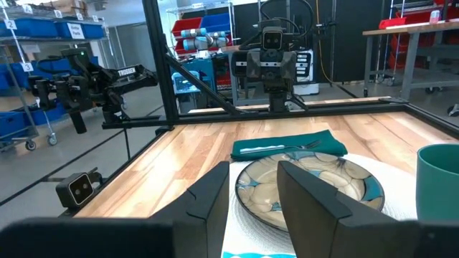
**So is the plate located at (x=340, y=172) left of the fingers, or right of them?
A: right
B: left**
A

**Going 330 mm along the direction the fingers point: short of the plate still?
A: No
B: Yes**
A

**In the wrist cam view, is the plate up or down from where the gripper points, and by how much?
A: 150 mm up
B: 150 mm down**
B

